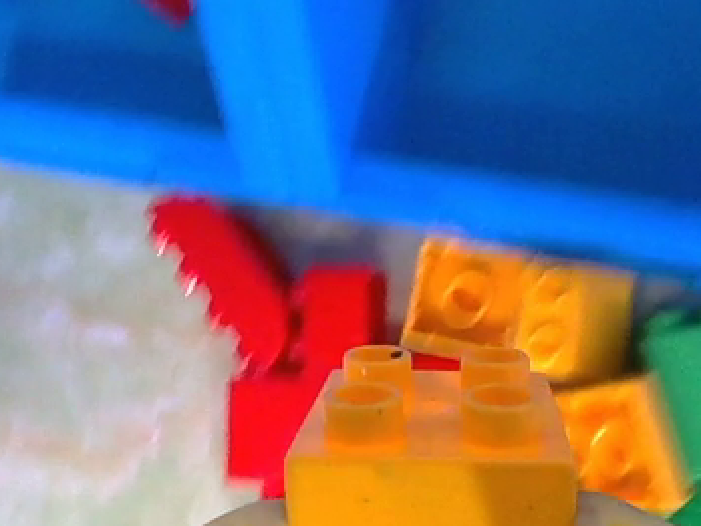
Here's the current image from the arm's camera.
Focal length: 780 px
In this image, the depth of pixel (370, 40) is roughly 211 mm.
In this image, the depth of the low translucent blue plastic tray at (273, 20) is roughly 162 mm.
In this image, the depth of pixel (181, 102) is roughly 276 mm.
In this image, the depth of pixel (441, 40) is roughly 255 mm.
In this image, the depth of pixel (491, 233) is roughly 207 mm.
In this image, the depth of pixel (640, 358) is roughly 227 mm.
